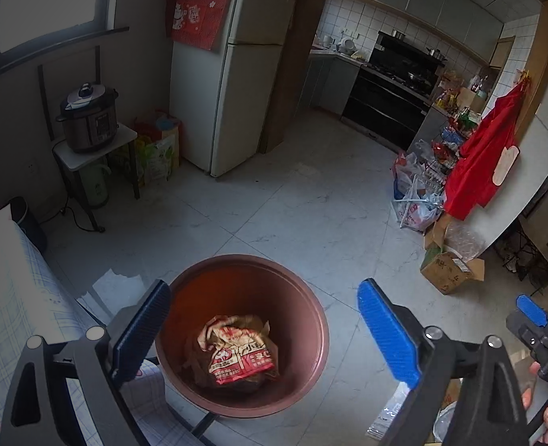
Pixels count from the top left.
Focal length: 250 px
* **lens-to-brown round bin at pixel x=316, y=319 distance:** 0.370 meters.
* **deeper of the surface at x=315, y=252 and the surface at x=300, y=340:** The surface at x=315, y=252.
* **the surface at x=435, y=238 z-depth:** 1.422 meters.
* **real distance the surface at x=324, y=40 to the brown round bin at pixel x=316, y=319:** 3.226 meters.
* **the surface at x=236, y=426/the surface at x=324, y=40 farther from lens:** The surface at x=324, y=40.
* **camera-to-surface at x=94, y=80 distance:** 0.892 meters.
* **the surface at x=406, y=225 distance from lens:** 1.741 meters.
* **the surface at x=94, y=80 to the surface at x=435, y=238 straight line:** 2.295 meters.
